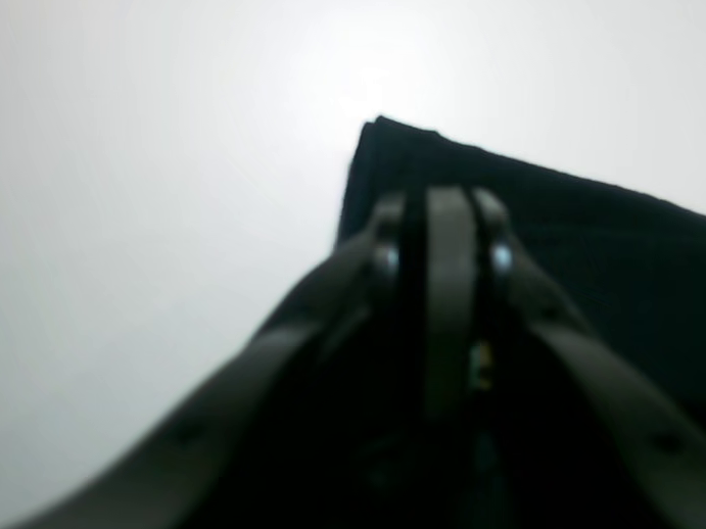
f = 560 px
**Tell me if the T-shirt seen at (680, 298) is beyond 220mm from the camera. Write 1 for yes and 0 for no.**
0

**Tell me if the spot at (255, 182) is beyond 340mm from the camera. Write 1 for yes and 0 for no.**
0

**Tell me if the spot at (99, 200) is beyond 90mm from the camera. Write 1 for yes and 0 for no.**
1

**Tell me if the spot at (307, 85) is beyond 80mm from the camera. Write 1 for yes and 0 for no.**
1

